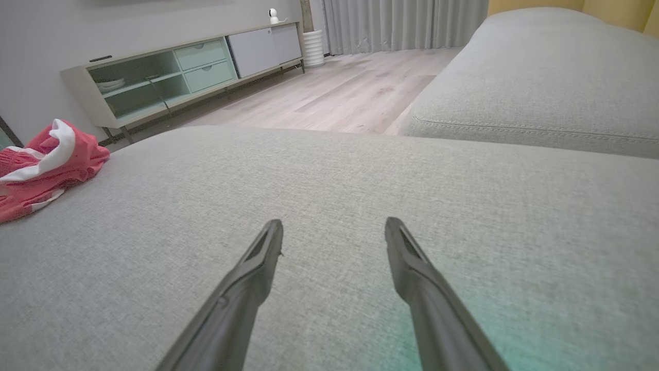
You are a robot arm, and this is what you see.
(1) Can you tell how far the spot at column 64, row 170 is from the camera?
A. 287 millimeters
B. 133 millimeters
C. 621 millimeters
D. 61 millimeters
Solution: A
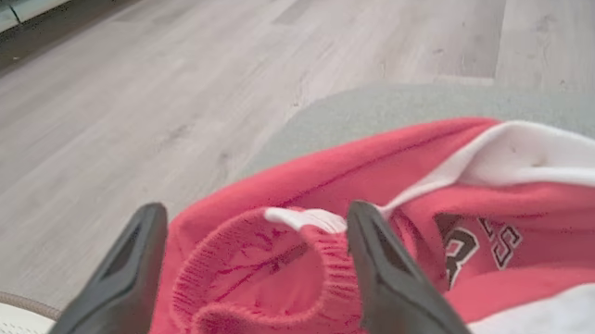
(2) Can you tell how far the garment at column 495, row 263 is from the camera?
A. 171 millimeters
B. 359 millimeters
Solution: A
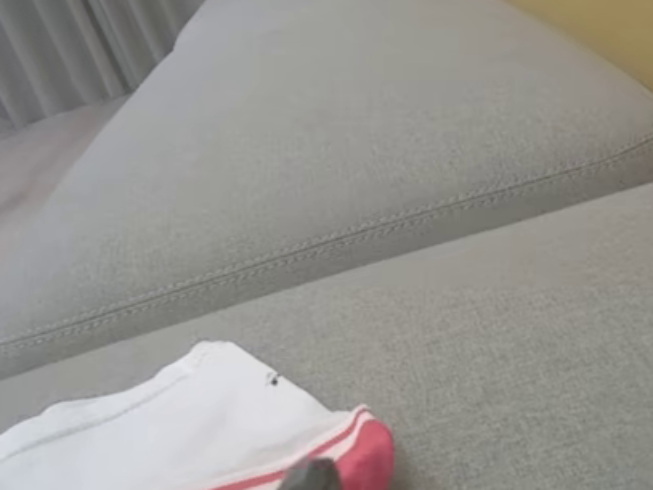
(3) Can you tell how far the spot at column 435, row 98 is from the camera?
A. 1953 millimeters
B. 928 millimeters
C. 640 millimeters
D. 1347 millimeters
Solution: C
